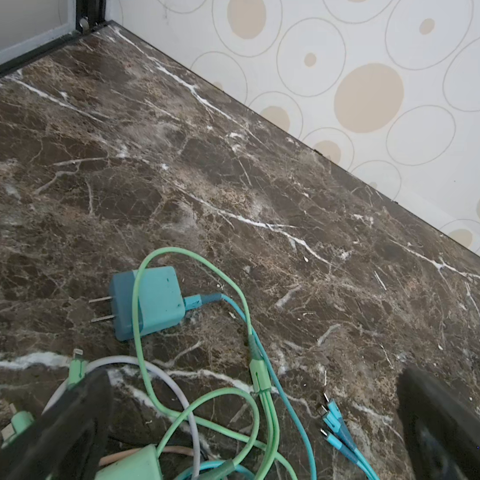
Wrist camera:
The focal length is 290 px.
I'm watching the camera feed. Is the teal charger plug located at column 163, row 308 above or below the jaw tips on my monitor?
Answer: above
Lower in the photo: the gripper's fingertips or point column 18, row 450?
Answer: point column 18, row 450
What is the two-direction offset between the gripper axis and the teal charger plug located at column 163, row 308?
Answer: 6.3 cm to the left, 5.9 cm down
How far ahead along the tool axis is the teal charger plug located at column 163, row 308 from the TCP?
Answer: 10.1 cm
